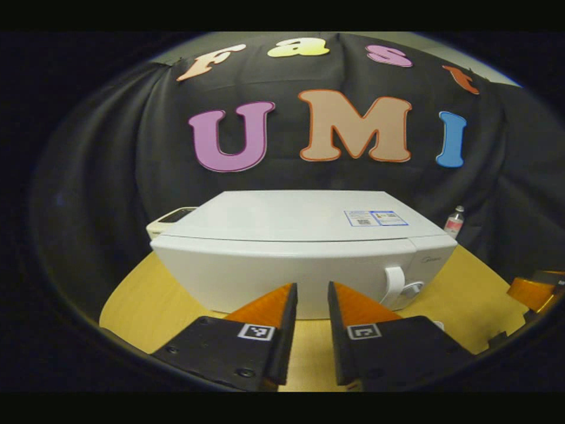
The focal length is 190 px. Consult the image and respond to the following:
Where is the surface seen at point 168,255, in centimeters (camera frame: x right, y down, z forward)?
(-15.2, 6.2, 20.7)

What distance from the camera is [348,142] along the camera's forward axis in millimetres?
480

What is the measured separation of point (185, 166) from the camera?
0.59 m

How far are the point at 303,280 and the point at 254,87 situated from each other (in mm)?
612

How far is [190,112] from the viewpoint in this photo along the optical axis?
51.8 centimetres

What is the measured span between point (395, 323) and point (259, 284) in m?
0.18

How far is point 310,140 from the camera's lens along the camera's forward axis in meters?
0.50

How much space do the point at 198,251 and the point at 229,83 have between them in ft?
2.00

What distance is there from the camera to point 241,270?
0.20m

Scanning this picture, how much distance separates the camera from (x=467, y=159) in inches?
15.12

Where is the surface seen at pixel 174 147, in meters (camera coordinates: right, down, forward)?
(-0.401, -0.259, 0.564)

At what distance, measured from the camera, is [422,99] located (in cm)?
38.3

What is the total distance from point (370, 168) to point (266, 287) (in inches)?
19.31

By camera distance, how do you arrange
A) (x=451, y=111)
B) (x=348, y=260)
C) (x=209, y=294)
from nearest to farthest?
(x=348, y=260), (x=209, y=294), (x=451, y=111)

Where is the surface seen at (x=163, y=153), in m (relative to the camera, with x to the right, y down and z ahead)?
(-0.458, -0.241, 0.572)

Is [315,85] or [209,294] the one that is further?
[315,85]

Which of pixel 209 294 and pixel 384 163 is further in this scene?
pixel 384 163

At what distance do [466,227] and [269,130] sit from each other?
0.90 meters

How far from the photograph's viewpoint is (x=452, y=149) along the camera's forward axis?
40.4 centimetres

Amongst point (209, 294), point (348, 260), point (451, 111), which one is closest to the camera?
point (348, 260)

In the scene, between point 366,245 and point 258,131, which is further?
point 258,131

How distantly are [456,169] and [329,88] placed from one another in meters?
0.53

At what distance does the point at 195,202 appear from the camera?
63.7cm
